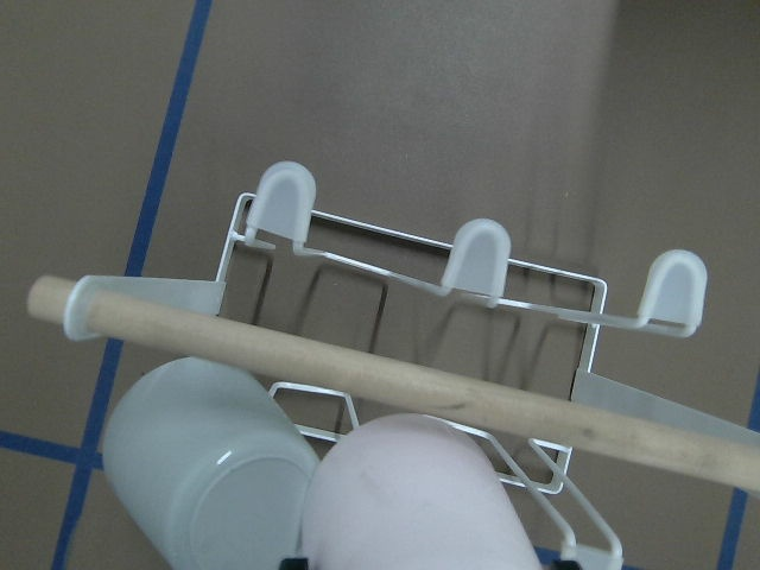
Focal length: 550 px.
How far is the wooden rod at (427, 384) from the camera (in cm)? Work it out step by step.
Actual size ≈ 1.4 cm
Edge pixels: (421, 412), (432, 368)
Apparent size = sqrt((432 - 421)^2 + (412 - 368)^2) = 45 px
Distance from the camera = focal length * actual size / apparent size = 550 * 1.4 / 45 = 17.1 cm
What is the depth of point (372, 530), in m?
0.133
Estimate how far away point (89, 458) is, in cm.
32.9
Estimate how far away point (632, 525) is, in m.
0.341
